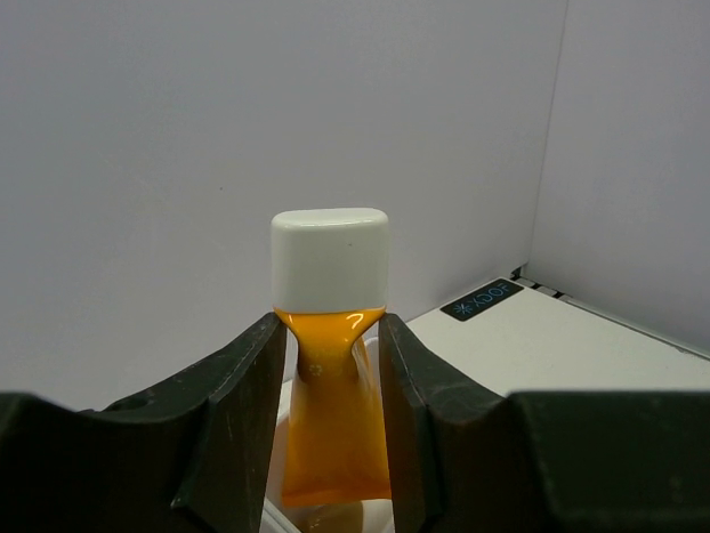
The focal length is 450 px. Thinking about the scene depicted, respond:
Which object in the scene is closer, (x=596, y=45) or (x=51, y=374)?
(x=51, y=374)

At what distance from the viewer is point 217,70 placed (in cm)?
27.5

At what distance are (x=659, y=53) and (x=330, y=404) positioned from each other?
1.561ft

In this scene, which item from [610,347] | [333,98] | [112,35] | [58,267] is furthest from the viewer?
[610,347]

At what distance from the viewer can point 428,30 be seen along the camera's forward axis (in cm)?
36.6

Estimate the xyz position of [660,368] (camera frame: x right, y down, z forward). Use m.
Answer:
(0.266, 0.089, 0.390)

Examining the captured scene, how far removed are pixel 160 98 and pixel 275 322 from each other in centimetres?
19.4

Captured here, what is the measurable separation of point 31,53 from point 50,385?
192mm

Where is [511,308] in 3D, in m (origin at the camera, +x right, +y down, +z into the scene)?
(0.170, 0.046, 0.488)

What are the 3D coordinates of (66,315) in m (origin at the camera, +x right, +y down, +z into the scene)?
(-0.176, 0.030, 0.267)

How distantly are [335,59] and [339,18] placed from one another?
0.027 m

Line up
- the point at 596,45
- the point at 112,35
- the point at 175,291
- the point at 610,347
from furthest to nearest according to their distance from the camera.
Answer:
1. the point at 596,45
2. the point at 610,347
3. the point at 175,291
4. the point at 112,35

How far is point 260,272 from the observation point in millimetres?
344

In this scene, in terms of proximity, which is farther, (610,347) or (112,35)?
(610,347)

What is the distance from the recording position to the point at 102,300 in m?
0.278

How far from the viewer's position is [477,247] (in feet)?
1.694

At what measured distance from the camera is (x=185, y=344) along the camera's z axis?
324mm

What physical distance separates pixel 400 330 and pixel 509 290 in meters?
0.432

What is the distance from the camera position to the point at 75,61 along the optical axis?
0.753 ft

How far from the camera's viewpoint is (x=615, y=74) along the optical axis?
1.500 ft

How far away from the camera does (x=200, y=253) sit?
1.013 feet

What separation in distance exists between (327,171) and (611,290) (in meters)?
0.377

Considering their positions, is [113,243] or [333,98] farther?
[333,98]
